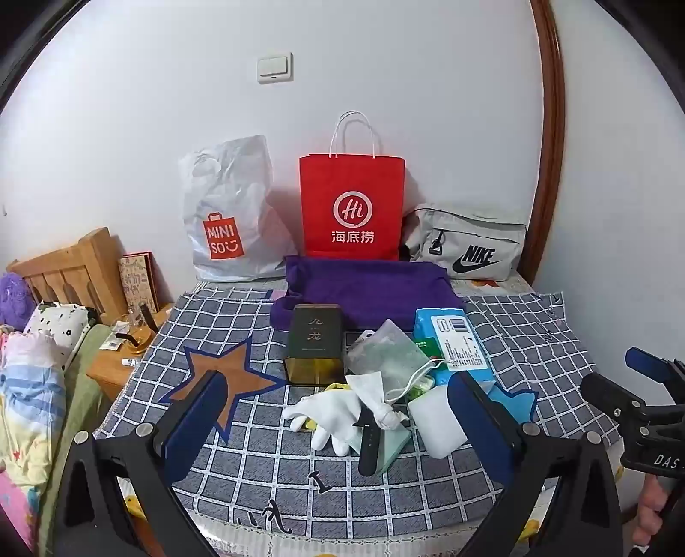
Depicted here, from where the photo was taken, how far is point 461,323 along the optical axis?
39.5 centimetres

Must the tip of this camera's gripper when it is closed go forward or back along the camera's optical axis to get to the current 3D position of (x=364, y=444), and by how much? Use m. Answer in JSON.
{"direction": "forward", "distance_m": 0.133}

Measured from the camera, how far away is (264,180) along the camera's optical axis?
47.3 cm

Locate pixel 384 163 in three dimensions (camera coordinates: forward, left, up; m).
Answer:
(0.502, -0.099, 0.284)

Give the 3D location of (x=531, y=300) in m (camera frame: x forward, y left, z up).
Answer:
(0.546, -0.497, -0.006)

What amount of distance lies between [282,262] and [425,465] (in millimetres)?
494

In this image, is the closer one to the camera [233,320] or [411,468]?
[411,468]

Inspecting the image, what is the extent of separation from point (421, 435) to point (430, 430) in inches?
0.63

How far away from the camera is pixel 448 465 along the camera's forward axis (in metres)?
0.257

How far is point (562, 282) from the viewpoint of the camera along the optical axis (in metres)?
0.580

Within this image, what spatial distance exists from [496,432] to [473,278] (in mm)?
634

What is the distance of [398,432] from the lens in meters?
0.283

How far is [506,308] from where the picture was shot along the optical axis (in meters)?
0.524

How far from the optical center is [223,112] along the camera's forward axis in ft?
1.677

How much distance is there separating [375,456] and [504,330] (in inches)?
15.00

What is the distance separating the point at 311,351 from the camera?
34.3 centimetres

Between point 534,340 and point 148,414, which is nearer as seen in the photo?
point 148,414

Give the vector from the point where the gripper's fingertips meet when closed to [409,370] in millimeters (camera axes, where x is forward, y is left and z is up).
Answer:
(179, -89, -56)

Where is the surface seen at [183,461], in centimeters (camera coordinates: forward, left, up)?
(6.3, 5.1, -5.3)

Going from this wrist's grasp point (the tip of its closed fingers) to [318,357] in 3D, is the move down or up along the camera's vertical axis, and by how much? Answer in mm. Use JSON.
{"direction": "down", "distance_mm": 43}

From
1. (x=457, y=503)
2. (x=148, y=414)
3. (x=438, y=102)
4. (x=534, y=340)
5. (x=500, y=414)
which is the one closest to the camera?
(x=500, y=414)

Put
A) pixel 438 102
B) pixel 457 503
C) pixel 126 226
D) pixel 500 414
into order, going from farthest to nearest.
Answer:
pixel 126 226
pixel 438 102
pixel 457 503
pixel 500 414

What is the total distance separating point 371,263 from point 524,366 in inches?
15.89

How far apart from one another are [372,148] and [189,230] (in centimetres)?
48.8

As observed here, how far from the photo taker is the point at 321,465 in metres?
0.266

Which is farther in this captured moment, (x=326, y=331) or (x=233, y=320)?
(x=233, y=320)

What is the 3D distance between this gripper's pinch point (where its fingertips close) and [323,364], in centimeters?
21.9
